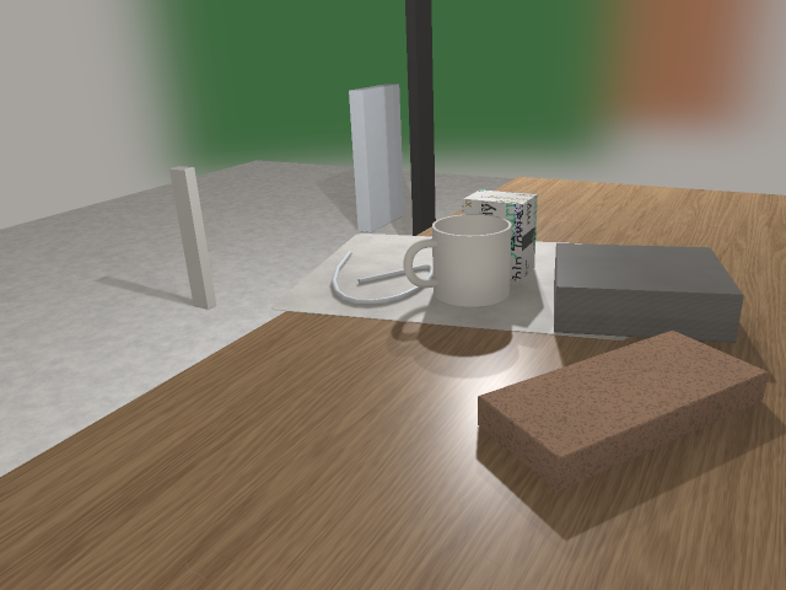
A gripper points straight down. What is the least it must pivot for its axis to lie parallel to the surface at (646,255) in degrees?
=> 90°
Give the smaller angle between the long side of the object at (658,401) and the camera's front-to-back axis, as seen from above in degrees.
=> 63°
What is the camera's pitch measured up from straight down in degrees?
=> 68°
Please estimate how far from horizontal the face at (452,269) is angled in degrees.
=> 90°
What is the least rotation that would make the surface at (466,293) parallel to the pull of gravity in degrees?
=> 0°
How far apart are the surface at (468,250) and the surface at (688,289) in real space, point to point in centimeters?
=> 20.9 cm
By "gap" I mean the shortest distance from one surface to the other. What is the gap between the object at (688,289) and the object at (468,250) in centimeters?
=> 4.8 cm
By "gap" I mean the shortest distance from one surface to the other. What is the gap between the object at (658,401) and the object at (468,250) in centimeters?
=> 17.7 cm
